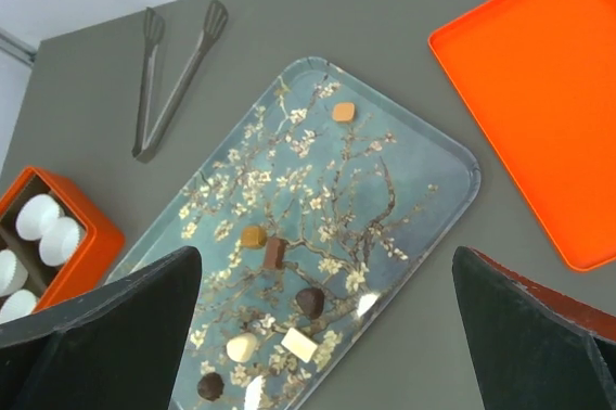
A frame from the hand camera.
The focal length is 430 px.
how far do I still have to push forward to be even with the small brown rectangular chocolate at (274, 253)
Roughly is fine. 18 cm in the pointing direction.
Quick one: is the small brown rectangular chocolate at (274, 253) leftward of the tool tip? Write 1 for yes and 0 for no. 1
